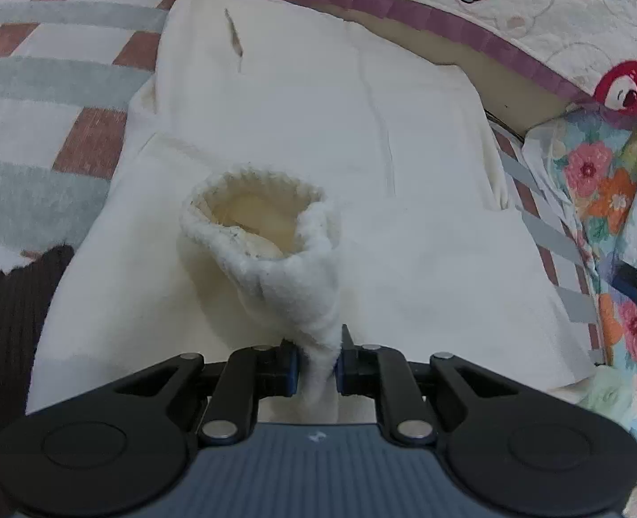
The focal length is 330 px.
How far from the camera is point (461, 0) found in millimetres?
372

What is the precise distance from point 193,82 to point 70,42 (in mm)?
178

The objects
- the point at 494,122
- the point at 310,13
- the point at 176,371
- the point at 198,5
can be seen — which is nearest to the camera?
the point at 176,371

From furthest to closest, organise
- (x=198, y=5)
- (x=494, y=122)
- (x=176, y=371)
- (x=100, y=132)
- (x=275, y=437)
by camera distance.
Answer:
(x=494, y=122) > (x=198, y=5) > (x=100, y=132) > (x=176, y=371) > (x=275, y=437)

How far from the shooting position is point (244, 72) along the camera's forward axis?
0.282 meters

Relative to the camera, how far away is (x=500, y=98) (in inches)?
21.85

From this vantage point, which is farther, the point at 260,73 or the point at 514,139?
the point at 514,139

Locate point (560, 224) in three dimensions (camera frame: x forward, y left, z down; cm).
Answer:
(58.1, -52.8, -7.6)

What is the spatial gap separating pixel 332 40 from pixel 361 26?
4.25 inches

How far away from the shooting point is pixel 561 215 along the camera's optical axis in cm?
59.9

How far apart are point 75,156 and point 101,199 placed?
0.049 m

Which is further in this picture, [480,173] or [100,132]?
[480,173]

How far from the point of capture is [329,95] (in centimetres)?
32.3

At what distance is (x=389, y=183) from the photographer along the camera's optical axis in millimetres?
304

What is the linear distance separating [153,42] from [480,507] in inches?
16.44

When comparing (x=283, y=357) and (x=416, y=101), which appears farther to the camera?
(x=416, y=101)

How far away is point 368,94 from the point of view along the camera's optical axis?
14.07 inches

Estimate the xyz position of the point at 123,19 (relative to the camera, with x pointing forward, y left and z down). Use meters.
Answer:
(0.267, 0.233, -0.287)

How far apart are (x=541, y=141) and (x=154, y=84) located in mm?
783

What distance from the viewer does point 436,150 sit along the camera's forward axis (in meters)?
0.371

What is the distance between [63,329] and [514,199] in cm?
59.3

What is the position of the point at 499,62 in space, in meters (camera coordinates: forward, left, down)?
(0.458, -0.329, -0.356)

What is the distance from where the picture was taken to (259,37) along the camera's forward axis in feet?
1.037
